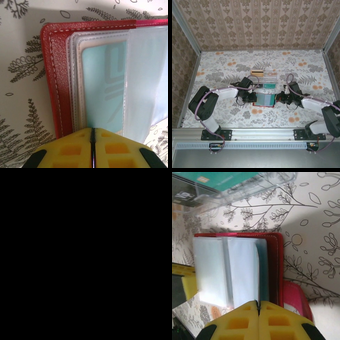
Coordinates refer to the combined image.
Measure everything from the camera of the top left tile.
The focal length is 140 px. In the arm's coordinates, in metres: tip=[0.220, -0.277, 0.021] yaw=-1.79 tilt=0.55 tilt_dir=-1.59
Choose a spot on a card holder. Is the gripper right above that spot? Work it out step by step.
Card holder: pixel (55, 70)
Going straight down, the gripper lands at: (86, 127)
Offset right in the picture ≈ -0.020 m
Offset up in the picture ≈ 0.048 m
Picture right, in the arm's axes = (cos(yaw), sin(yaw)) = (cos(-1.79), sin(-1.79)) = (-0.217, -0.976)
Picture up, in the arm's axes = (-sin(yaw), cos(yaw)) = (0.976, -0.217)
Move = offset right × picture right + offset up × picture up = -0.020 × (-0.217, -0.976) + 0.048 × (0.976, -0.217) = (0.051, 0.009) m
Goal = tip + move = (0.220, -0.277) + (0.051, 0.009) = (0.271, -0.268) m
Length of the move = √(0.051² + 0.009²) = 0.052 m
Lined up (within 0.02 m)? 0.052 ≥ 0.02, so no
